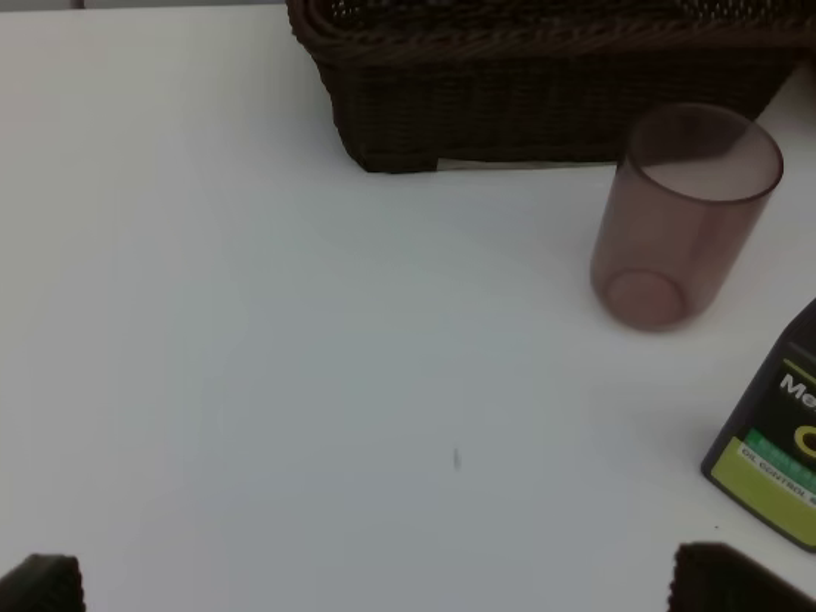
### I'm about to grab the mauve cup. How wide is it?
2.7 inches

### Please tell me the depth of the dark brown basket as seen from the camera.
19.8 inches

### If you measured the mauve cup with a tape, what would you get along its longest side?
4.6 inches

